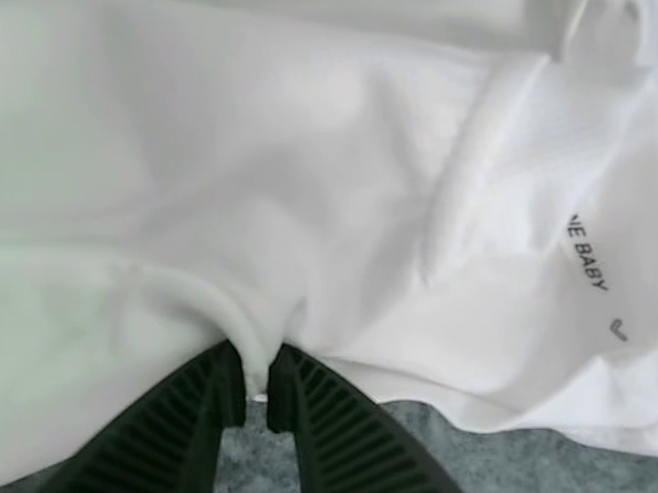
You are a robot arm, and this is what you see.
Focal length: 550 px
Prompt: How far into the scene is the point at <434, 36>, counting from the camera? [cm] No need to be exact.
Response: 15

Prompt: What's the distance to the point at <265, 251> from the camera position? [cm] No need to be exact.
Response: 14

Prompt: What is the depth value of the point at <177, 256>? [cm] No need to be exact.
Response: 14

